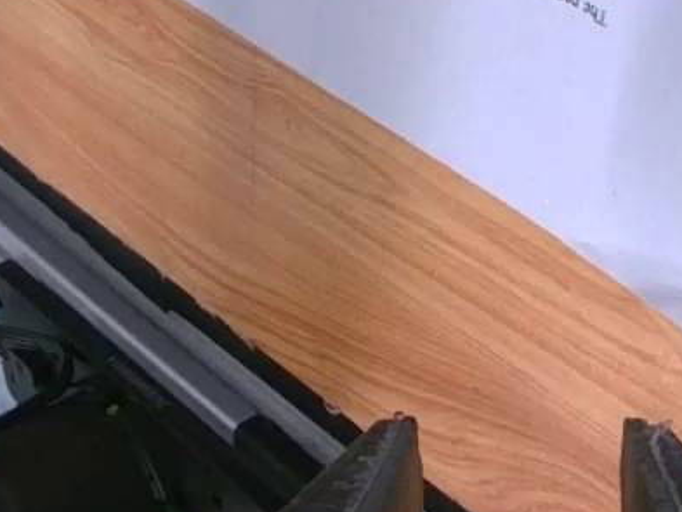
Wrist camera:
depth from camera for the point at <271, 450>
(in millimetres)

353mm.

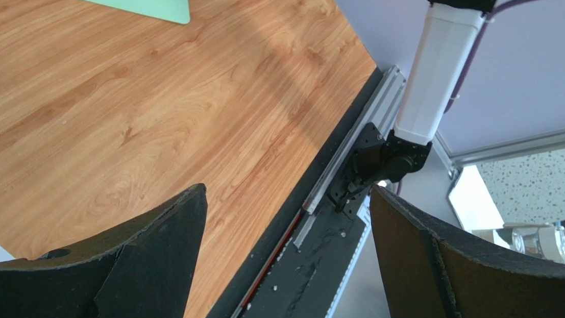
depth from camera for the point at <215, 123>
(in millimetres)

435mm.

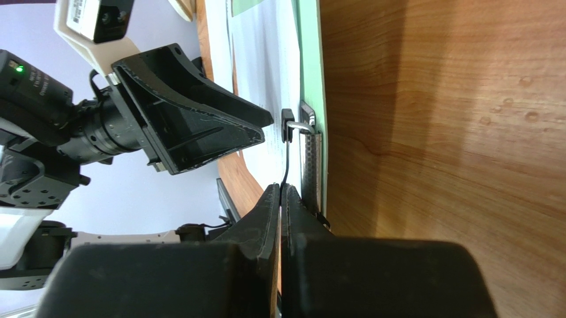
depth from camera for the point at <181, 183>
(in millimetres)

907mm.

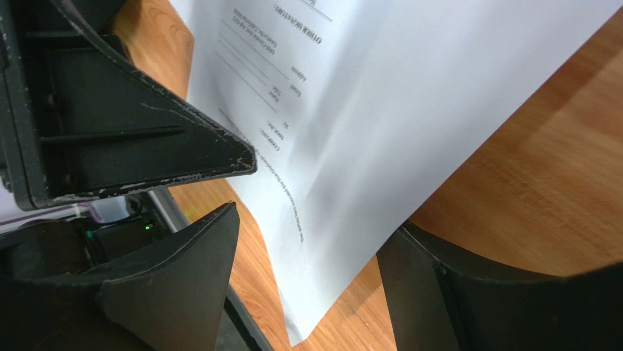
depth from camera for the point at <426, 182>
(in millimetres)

132mm.

